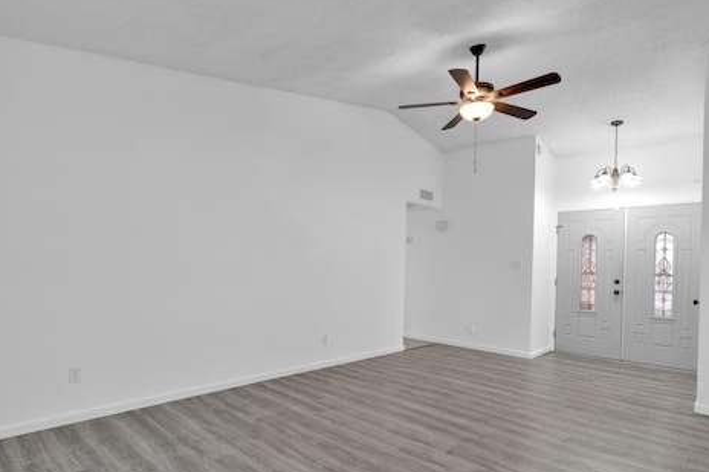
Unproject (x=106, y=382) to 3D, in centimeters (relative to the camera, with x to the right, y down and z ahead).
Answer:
(-222, 132, 368)

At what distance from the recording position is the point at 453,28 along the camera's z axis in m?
3.83

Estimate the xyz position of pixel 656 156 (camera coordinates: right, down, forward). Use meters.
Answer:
(4.31, -1.11, 6.25)

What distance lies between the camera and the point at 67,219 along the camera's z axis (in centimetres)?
356

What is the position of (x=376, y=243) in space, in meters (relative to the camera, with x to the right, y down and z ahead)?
(0.32, 0.13, 6.23)

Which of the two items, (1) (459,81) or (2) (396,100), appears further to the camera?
(2) (396,100)

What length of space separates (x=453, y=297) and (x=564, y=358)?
189cm

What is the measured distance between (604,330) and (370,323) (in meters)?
3.58

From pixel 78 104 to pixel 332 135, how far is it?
114 inches

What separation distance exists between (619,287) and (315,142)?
16.1 feet

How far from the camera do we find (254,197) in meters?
4.84

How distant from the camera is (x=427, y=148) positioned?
23.6 ft

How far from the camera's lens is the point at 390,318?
6409mm

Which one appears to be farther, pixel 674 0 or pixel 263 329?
pixel 263 329

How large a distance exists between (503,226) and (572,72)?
2.57 m

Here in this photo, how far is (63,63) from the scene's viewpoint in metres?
3.64

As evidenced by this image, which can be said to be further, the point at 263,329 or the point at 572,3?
the point at 263,329

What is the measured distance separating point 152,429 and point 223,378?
1.15m

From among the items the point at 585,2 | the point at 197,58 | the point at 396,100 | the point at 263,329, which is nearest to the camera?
the point at 585,2

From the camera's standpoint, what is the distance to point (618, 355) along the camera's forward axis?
247 inches

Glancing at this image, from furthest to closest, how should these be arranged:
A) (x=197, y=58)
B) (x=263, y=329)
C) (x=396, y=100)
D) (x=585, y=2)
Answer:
(x=396, y=100) → (x=263, y=329) → (x=197, y=58) → (x=585, y=2)

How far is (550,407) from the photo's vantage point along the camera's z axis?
4113 mm

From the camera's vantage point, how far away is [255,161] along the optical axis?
4879 mm
